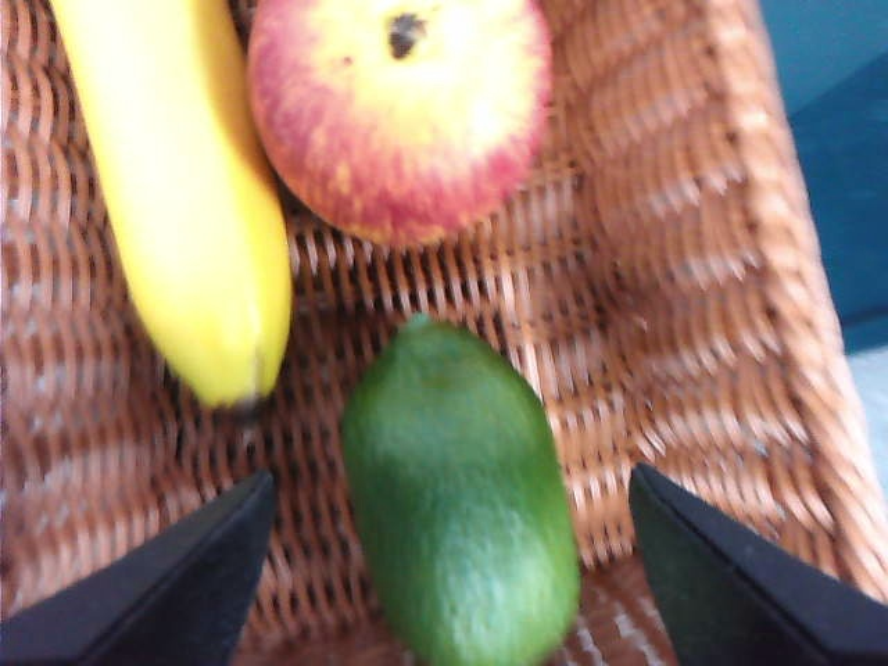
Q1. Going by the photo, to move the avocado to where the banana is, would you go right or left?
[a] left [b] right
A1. a

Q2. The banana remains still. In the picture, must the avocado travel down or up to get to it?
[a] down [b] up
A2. b

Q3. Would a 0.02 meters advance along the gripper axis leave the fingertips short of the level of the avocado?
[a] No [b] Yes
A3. a

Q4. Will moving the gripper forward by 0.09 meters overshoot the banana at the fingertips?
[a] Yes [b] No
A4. a

